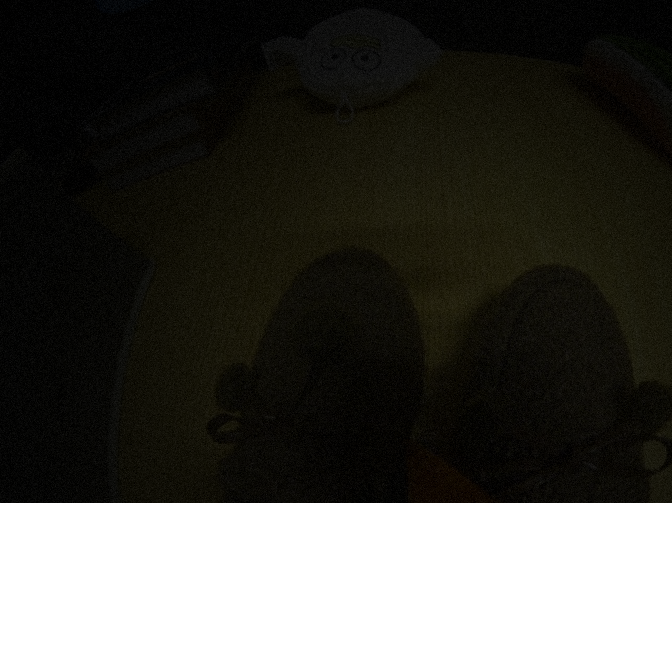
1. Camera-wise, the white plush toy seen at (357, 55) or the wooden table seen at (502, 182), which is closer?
wooden table
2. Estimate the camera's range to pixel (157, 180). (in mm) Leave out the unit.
381
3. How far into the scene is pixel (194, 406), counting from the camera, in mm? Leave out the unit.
194
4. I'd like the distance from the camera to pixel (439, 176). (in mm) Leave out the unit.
264
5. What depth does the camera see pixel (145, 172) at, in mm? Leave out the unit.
376
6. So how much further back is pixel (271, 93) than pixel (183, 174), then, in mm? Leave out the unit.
98
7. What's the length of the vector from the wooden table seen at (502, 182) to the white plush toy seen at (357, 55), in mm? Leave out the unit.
211
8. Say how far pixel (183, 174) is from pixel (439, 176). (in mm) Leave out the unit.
282
